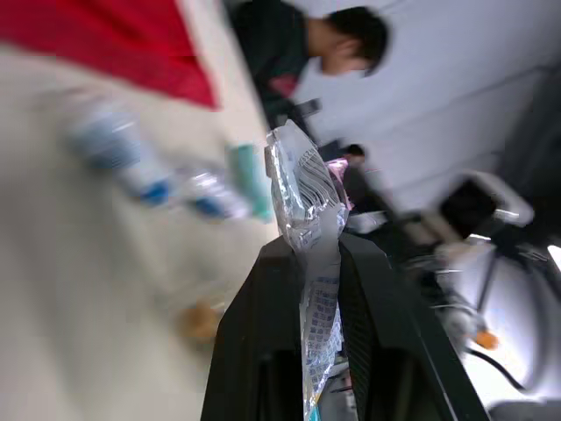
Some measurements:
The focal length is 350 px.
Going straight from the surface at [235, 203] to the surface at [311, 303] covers 7.8 inches.
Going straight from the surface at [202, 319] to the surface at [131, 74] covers 6.0 inches.
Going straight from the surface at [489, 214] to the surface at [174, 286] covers 8.3 inches.
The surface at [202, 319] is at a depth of 7.5 inches.
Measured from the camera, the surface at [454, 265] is 9.8 inches away.
